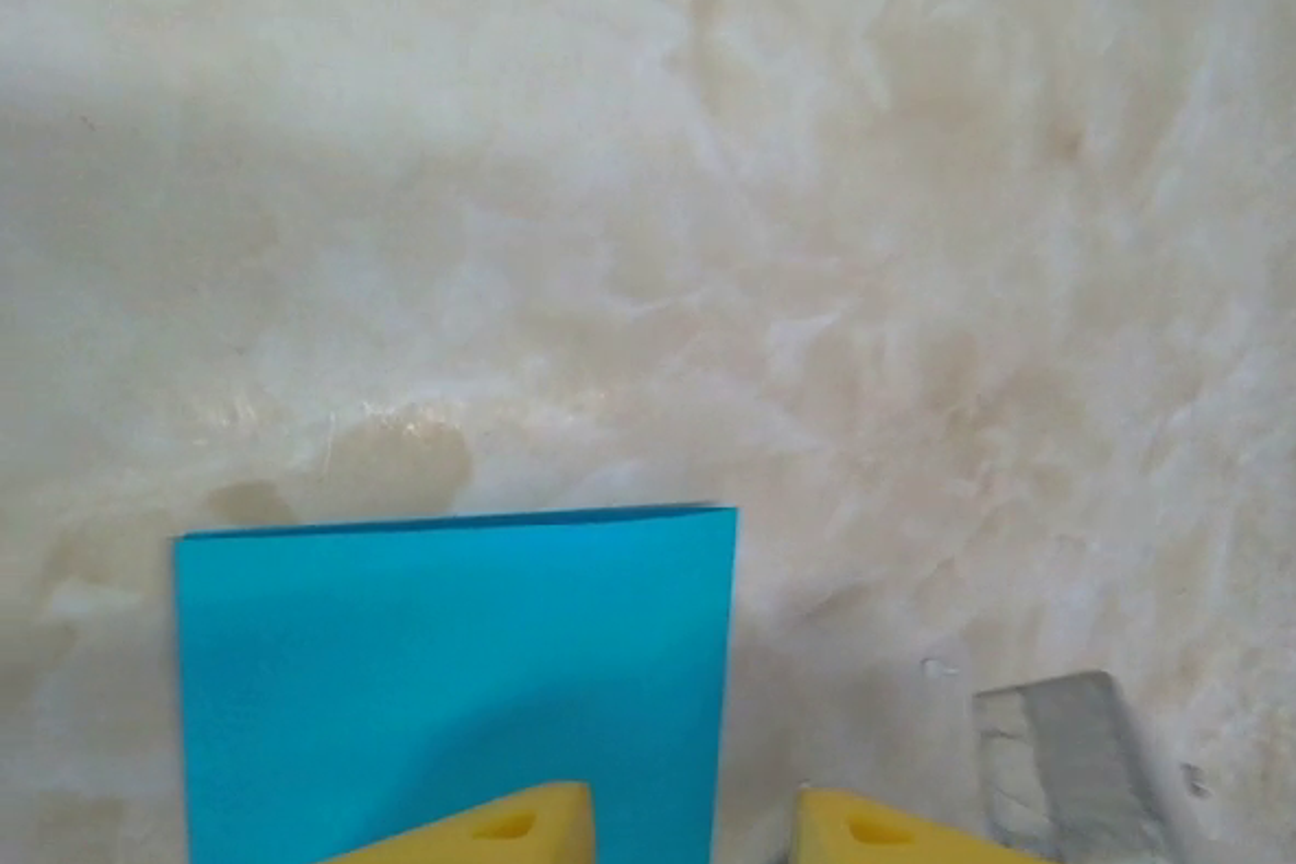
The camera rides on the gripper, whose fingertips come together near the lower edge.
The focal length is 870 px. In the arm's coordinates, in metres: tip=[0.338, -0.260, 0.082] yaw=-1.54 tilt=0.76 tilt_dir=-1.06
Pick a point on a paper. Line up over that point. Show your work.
Paper: at (390, 676)
Going straight down, the gripper lands at: (441, 679)
Gap right in the image ≈ -0.008 m
Gap up in the image ≈ 0.002 m
Image right, in the arm's axes = (cos(yaw), sin(yaw)) = (cos(-1.54), sin(-1.54)) = (0.031, -1.000)
Image up, in the arm's axes = (-sin(yaw), cos(yaw)) = (1.000, 0.031)
Move = gap right * image right + gap up * image up = -0.008 * (0.031, -1.000) + 0.002 * (1.000, 0.031) = (0.002, 0.008) m
Target = tip + move = (0.338, -0.260) + (0.002, 0.008) = (0.340, -0.252) m
Length of the move = sqrt(0.002^2 + 0.008^2) = 0.008 m
Lined up to begin with (within 0.02 m)? 0.008 < 0.02, so yes
